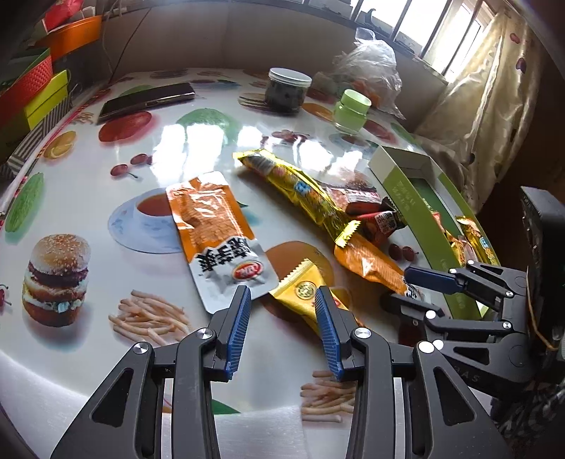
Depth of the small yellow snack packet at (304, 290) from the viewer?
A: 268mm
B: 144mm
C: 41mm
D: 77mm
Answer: B
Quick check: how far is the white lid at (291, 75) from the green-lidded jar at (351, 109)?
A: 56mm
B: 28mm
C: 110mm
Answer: C
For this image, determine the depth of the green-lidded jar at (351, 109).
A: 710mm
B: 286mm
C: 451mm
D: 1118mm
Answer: B
